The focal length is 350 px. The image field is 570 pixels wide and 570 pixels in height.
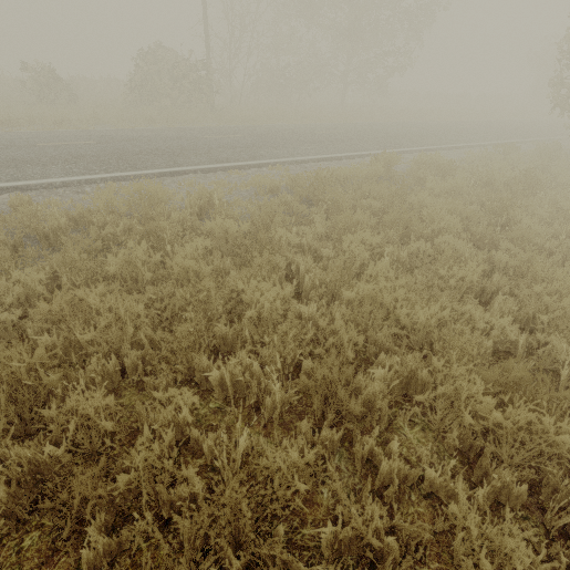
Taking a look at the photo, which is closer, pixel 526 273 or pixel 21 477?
pixel 21 477

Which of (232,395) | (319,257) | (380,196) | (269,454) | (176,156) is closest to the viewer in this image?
(269,454)

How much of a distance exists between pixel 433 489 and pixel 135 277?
3823mm

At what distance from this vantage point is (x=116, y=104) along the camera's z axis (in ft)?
69.8

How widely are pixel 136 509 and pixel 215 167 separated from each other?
27.7 feet

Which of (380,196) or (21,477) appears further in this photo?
(380,196)

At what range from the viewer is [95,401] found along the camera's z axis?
2538 mm

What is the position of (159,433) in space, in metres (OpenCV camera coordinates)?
(-0.96, 1.14, 2.81)

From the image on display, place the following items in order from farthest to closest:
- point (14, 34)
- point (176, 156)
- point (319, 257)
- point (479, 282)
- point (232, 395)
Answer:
1. point (14, 34)
2. point (176, 156)
3. point (319, 257)
4. point (479, 282)
5. point (232, 395)

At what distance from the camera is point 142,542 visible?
2.25m

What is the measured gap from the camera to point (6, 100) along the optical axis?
64.8 feet

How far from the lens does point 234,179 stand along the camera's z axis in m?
8.98

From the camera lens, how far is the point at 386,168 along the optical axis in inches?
380

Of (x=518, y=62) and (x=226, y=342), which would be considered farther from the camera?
(x=518, y=62)

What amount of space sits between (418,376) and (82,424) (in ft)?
9.35

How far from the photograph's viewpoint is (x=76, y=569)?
2.20 m

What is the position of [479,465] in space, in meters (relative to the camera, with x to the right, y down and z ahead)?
(1.46, 1.34, 2.65)

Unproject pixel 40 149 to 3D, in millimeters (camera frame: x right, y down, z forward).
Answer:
(-6589, -3660, 9653)

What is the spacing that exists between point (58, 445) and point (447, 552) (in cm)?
281

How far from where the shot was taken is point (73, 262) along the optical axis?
14.5 ft

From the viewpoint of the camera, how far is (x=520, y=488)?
2.40 m
